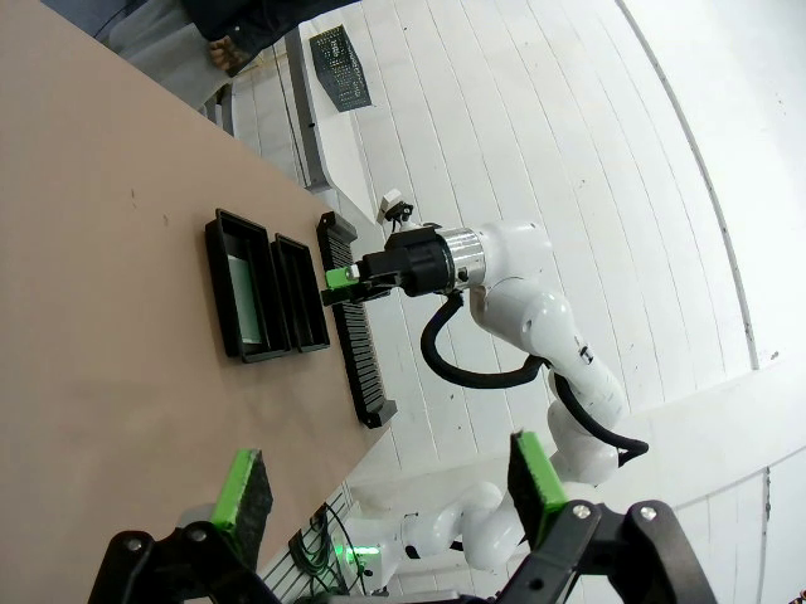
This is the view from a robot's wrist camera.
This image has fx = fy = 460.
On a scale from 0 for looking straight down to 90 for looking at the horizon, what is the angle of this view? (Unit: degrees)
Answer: 81
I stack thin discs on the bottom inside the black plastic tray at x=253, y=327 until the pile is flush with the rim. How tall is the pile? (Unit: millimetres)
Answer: 26
